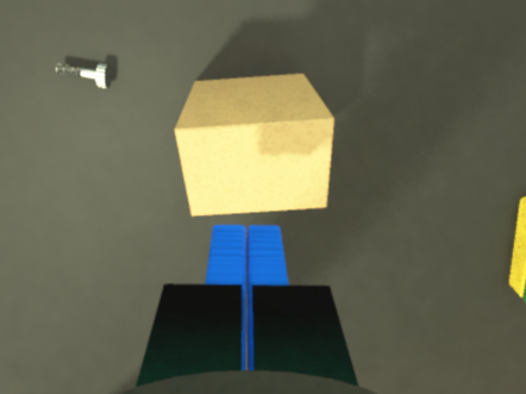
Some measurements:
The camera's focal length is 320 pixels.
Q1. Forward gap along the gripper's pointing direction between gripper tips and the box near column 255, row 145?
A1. 4.2 centimetres.

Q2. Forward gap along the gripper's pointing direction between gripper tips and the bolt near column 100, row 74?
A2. 10.5 centimetres.

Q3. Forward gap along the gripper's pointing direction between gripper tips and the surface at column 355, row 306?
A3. 12.9 centimetres.

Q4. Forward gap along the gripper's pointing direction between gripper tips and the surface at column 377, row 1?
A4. 12.1 centimetres.

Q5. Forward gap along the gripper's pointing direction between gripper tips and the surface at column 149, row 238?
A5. 12.3 centimetres.

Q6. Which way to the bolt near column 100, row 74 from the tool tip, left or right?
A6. Left.

